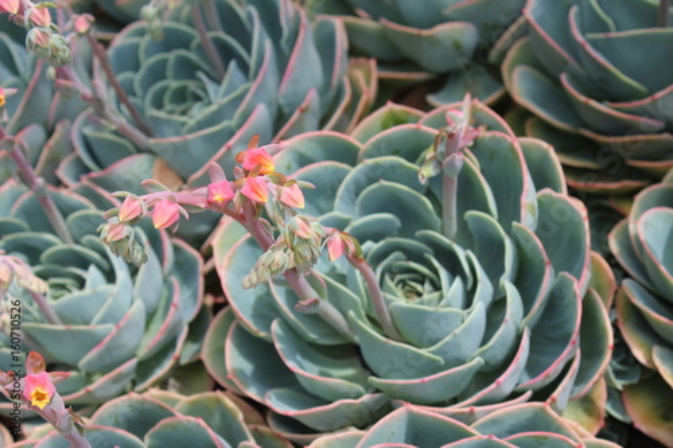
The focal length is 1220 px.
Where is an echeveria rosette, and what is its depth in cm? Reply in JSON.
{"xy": [426, 279], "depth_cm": 46.9}
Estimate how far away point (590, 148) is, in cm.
51.4
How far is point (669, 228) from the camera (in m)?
0.47
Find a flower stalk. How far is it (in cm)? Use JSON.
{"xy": [116, 85], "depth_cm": 51.2}
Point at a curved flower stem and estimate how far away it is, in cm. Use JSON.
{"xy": [302, 284], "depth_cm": 41.3}
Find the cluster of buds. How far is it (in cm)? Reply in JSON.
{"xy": [238, 207], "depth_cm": 35.4}
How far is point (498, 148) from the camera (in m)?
0.46
